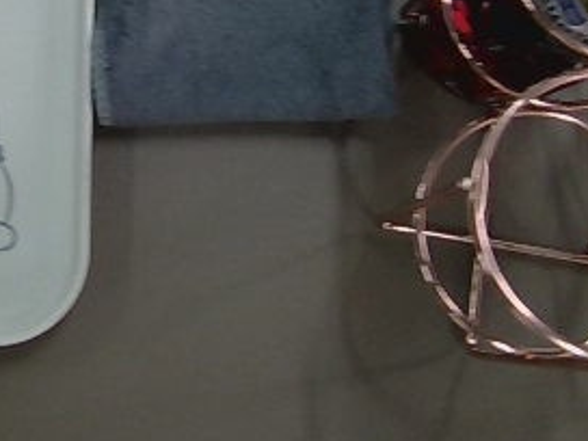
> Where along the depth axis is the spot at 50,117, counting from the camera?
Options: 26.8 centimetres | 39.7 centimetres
39.7 centimetres
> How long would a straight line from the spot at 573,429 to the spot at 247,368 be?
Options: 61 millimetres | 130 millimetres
130 millimetres
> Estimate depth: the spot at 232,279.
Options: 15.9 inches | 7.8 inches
15.9 inches
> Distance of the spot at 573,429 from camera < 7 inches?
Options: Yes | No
No
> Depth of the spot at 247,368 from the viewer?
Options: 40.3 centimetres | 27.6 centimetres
40.3 centimetres
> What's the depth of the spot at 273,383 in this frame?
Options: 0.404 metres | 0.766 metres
0.404 metres
